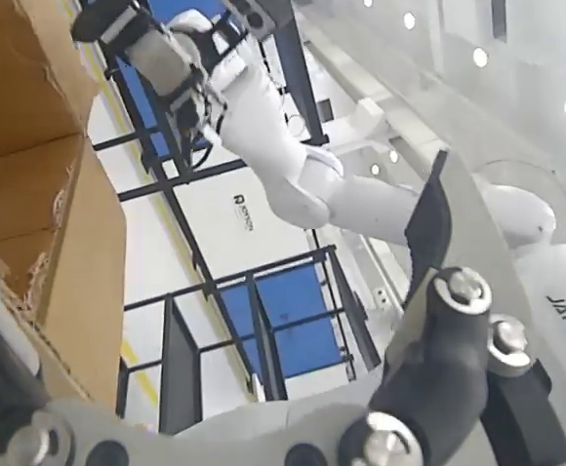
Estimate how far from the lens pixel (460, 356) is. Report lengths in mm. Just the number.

82

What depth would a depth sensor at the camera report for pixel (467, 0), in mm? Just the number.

5524

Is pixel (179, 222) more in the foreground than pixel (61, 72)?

nope

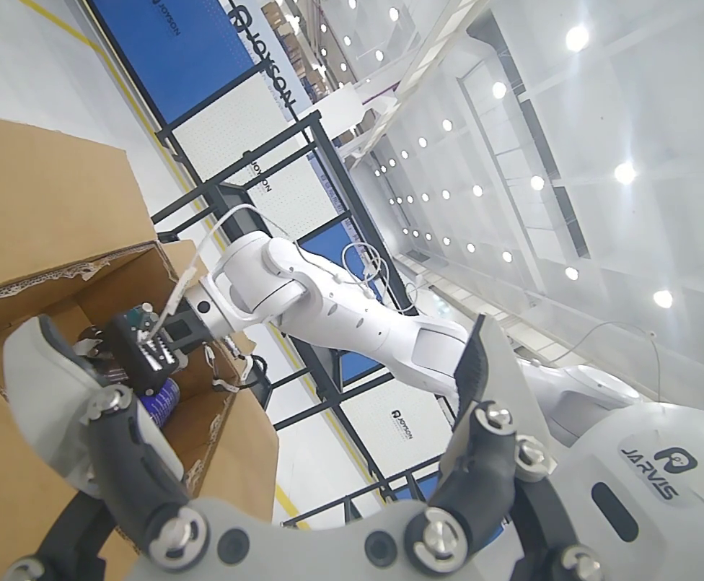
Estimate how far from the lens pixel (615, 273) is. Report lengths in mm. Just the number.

5197

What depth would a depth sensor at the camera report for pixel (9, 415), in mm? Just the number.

160

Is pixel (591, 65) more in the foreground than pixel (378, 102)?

yep

